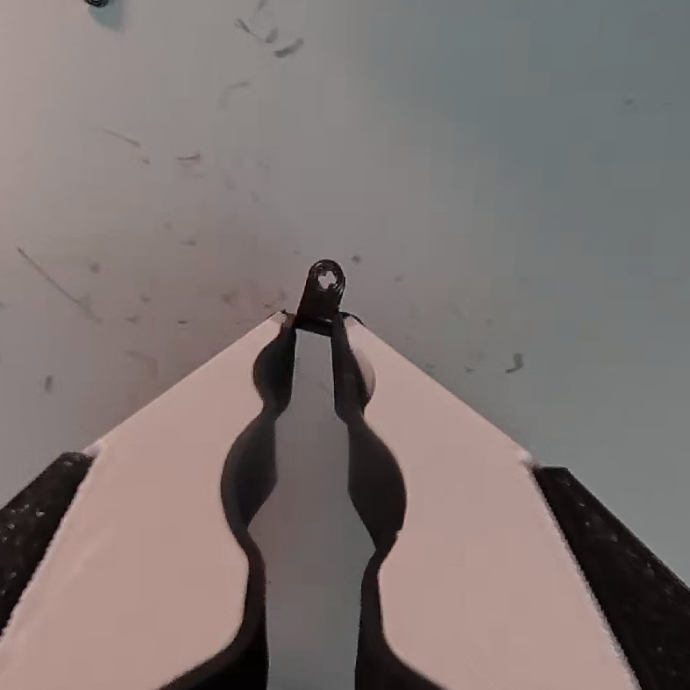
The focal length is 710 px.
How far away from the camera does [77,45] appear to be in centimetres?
18.4

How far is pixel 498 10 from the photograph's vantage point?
8.44 inches

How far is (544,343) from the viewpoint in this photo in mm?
189

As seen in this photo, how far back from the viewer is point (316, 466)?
167 millimetres

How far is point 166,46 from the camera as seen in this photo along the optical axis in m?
0.189

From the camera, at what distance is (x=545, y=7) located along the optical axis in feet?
0.715

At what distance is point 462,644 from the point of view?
70 mm
